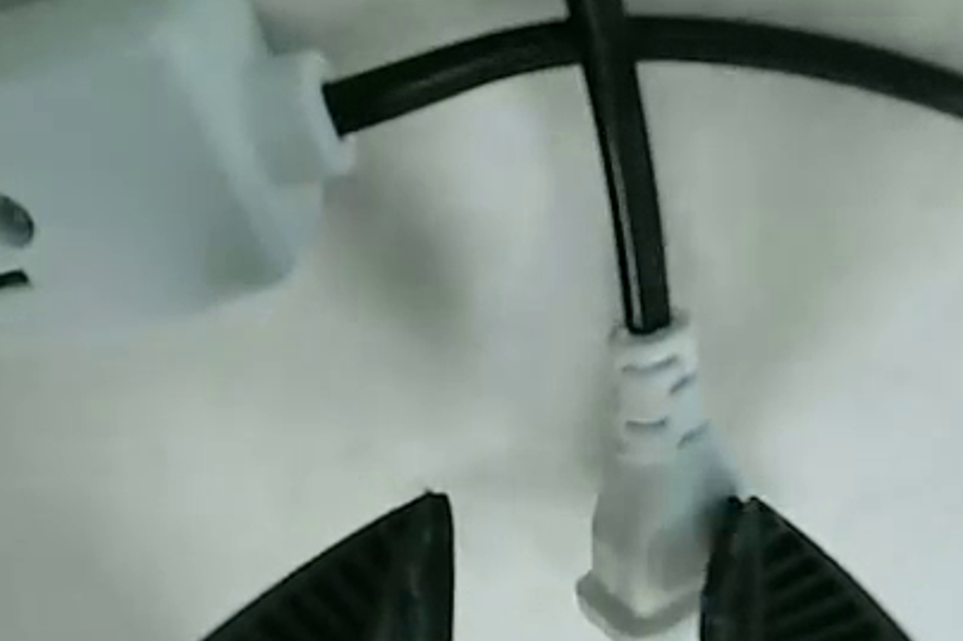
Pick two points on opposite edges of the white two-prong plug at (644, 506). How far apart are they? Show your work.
Real size: about 1.5 cm
Edge pixels: (599, 500), (719, 518)
Apparent size = sqrt((719 - 599)^2 + (518 - 500)^2) = 121 px
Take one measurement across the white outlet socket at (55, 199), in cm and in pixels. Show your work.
Real size: about 3.3 cm
Edge pixels: (2, 13), (93, 331)
Apparent size = sqrt((93 - 2)^2 + (331 - 13)^2) = 331 px
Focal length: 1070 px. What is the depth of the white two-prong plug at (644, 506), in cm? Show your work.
Depth = focal length * real size / apparent size = 1070 * 1.5 / 121 = 13.3 cm
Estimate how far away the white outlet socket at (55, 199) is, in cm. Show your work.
Depth = focal length * real size / apparent size = 1070 * 3.3 / 331 = 10.7 cm
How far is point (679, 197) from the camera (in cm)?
11.6
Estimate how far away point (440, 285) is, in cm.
12.7
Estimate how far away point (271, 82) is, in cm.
10.3
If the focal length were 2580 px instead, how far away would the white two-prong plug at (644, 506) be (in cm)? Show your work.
Depth = focal length * real size / apparent size = 2580 * 1.5 / 121 = 32.0 cm
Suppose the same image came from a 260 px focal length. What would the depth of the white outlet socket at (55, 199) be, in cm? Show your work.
Depth = focal length * real size / apparent size = 260 * 3.3 / 331 = 2.6 cm
